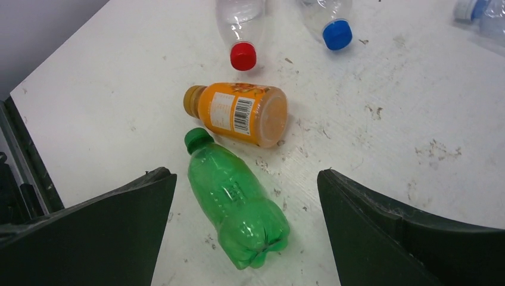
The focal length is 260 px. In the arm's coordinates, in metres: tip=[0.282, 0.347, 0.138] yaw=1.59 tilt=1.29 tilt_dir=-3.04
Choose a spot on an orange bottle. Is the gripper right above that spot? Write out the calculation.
Orange bottle: pixel (240, 109)
Where the gripper would land: (272, 200)
Offset right in the image ≈ -0.024 m
Offset up in the image ≈ 0.083 m
Image right, in the arm's axes = (cos(yaw), sin(yaw)) = (cos(1.59), sin(1.59)) = (-0.019, 1.000)
Image up, in the arm's axes = (-sin(yaw), cos(yaw)) = (-1.000, -0.019)
Move = offset right · image right + offset up · image up = -0.024 · (-0.019, 1.000) + 0.083 · (-1.000, -0.019) = (-0.083, -0.026) m
Goal = tip + move = (0.282, 0.347) + (-0.083, -0.026) = (0.199, 0.321) m
Distance to move = √((-0.083)² + (-0.026)²) = 0.087 m
Lined up (within 0.02 m)? 0.087 ≥ 0.02, so no
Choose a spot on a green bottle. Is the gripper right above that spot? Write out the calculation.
Green bottle: pixel (246, 217)
Where the gripper would land: (272, 200)
Offset right in the image ≈ -0.021 m
Offset up in the image ≈ -0.015 m
Image right, in the arm's axes = (cos(yaw), sin(yaw)) = (cos(1.59), sin(1.59)) = (-0.019, 1.000)
Image up, in the arm's axes = (-sin(yaw), cos(yaw)) = (-1.000, -0.019)
Move = offset right · image right + offset up · image up = -0.021 · (-0.019, 1.000) + (-0.015) · (-1.000, -0.019) = (0.015, -0.021) m
Goal = tip + move = (0.282, 0.347) + (0.015, -0.021) = (0.297, 0.326) m
Distance to move = √(0.015² + (-0.021)²) = 0.026 m
Lined up (within 0.02 m)? 0.026 ≥ 0.02, so no
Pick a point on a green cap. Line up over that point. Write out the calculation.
Green cap: pixel (197, 137)
Where the gripper would land: (272, 200)
Offset right in the image ≈ -0.086 m
Offset up in the image ≈ 0.077 m
Image right, in the arm's axes = (cos(yaw), sin(yaw)) = (cos(1.59), sin(1.59)) = (-0.019, 1.000)
Image up, in the arm's axes = (-sin(yaw), cos(yaw)) = (-1.000, -0.019)
Move = offset right · image right + offset up · image up = -0.086 · (-0.019, 1.000) + 0.077 · (-1.000, -0.019) = (-0.075, -0.087) m
Goal = tip + move = (0.282, 0.347) + (-0.075, -0.087) = (0.207, 0.260) m
Distance to move = √((-0.075)² + (-0.087)²) = 0.115 m
Lined up before moving (within 0.02 m)? 0.115 ≥ 0.02, so no
